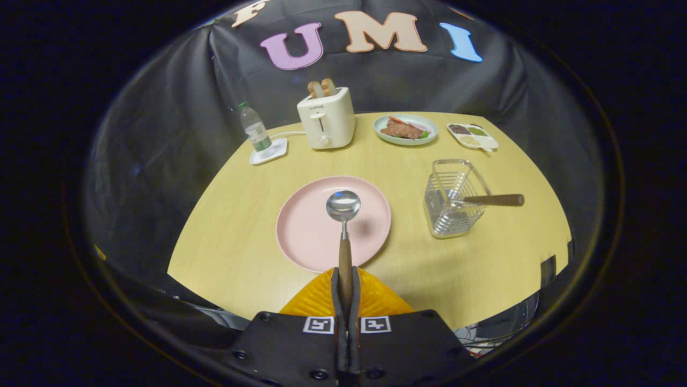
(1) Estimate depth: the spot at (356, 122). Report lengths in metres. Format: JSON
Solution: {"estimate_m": 0.620}
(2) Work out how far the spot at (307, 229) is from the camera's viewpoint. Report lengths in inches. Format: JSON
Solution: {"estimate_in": 12.2}
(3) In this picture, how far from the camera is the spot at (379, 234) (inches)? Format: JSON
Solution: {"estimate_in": 10.9}
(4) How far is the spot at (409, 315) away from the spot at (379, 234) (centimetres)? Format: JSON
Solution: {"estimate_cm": 21.4}
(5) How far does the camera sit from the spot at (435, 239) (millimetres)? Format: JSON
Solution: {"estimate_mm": 262}
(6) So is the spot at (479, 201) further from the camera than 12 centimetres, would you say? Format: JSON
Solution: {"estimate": true}
